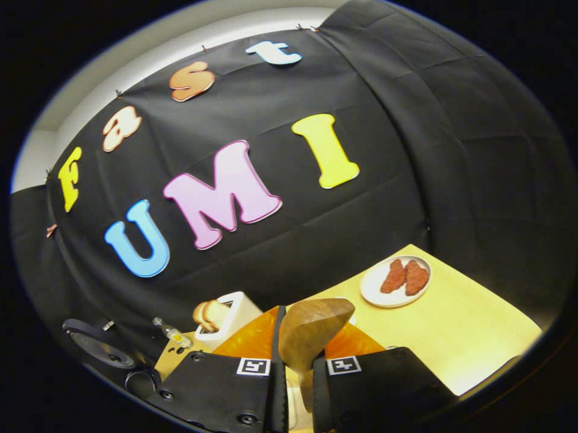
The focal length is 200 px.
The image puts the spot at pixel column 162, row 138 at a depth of 0.567 m.
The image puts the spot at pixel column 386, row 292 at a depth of 0.425 m.
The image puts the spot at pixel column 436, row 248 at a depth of 0.709 m.
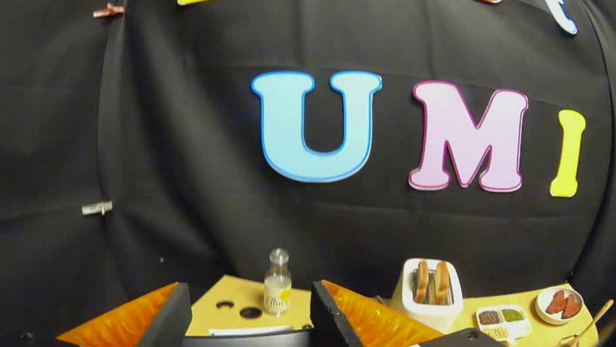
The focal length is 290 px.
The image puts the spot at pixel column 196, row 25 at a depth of 0.682 m.
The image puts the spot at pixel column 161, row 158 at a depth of 0.743 m.
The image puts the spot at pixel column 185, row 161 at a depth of 0.714 m.
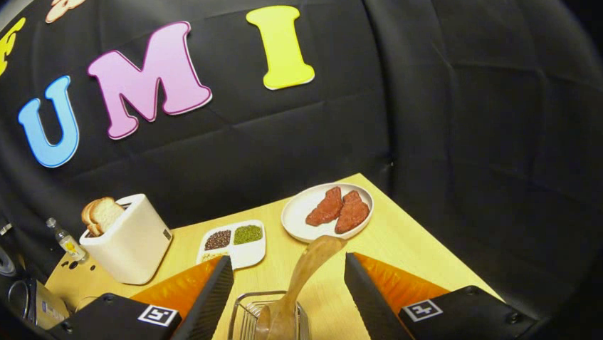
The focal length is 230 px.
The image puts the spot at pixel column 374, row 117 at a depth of 0.773 m.
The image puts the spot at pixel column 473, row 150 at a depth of 0.600 m.
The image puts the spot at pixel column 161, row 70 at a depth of 0.495 m.
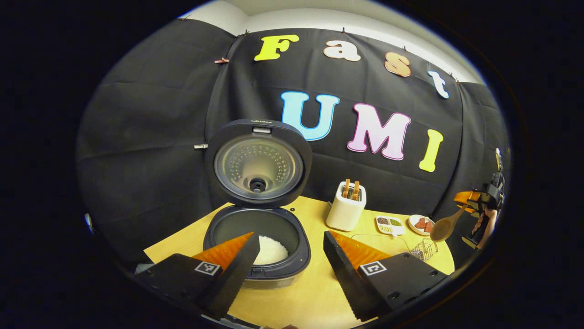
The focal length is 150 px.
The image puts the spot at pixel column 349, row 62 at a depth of 0.602 m.
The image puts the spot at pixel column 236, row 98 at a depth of 0.796 m.
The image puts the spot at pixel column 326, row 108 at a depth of 0.720 m.
